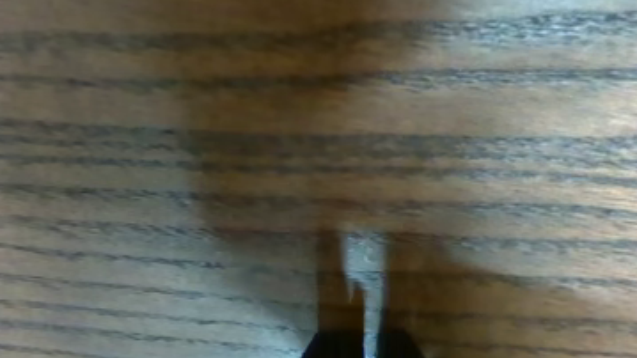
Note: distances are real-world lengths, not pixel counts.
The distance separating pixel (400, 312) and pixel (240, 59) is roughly 2 inches.
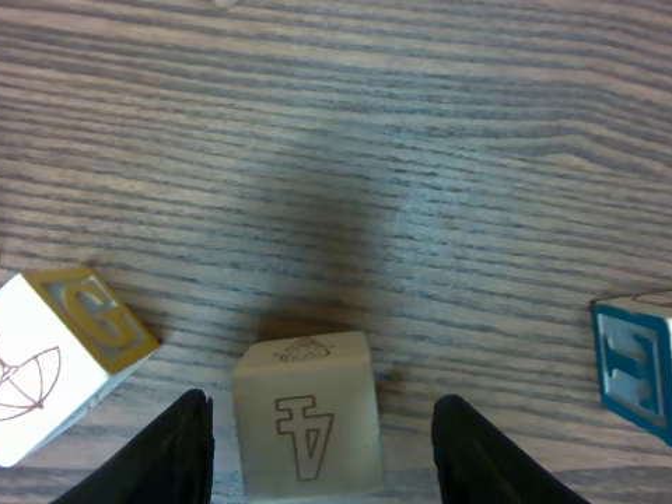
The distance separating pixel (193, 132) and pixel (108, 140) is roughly 1 inch.
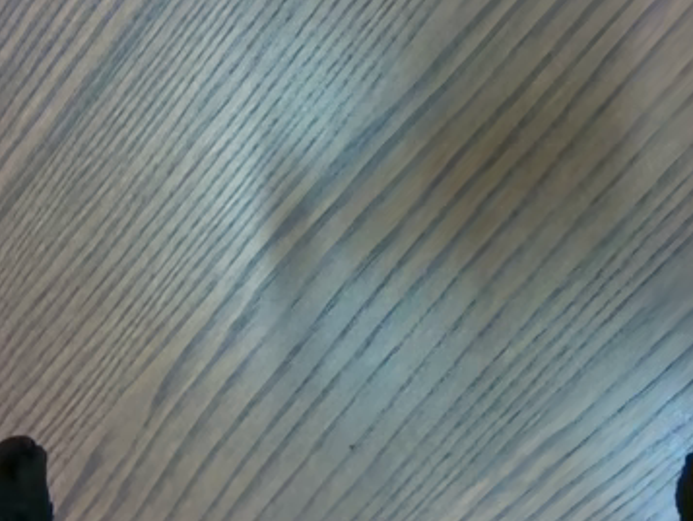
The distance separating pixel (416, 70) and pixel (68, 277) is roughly 6 inches.
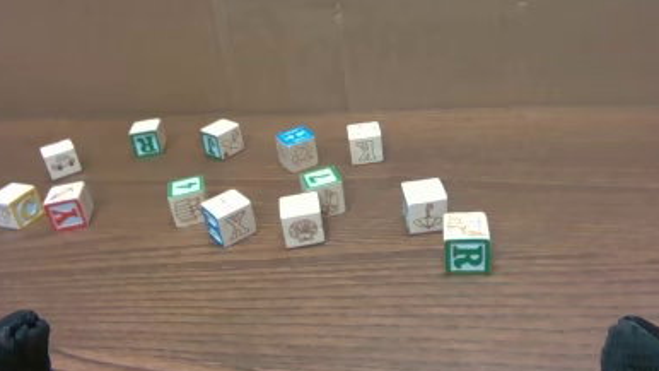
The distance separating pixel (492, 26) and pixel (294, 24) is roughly 8 inches.
